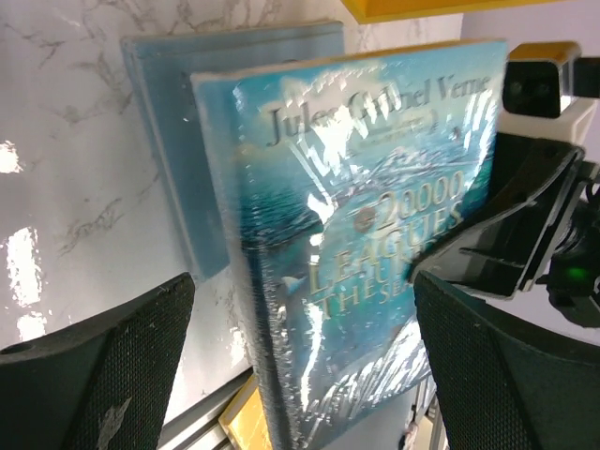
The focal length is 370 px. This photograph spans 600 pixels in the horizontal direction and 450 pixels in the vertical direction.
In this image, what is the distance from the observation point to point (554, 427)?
65mm

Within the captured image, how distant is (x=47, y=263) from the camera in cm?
17.6

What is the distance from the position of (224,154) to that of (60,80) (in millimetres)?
100

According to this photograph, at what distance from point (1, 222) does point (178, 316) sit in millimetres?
98

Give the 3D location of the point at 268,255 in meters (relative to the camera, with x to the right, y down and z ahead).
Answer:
(-0.015, 0.012, 0.149)

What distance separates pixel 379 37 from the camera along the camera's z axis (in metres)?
0.425

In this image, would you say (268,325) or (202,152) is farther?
(202,152)

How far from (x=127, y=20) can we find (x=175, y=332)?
16.1 cm

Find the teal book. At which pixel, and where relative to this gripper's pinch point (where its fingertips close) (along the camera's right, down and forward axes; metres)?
(375, 234), offset (0.036, -0.014, 0.030)

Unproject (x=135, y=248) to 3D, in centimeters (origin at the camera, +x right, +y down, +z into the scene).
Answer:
(-10.0, 1.3, 21.4)

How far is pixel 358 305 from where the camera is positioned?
19.0cm

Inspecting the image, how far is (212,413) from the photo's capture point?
29.7cm

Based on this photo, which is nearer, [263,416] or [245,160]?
[245,160]

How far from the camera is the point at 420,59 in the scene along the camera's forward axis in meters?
0.157

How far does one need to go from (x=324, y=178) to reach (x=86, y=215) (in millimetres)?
127

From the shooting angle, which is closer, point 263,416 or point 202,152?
point 202,152

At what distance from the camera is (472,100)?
181 mm

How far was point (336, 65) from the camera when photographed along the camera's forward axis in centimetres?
13.6
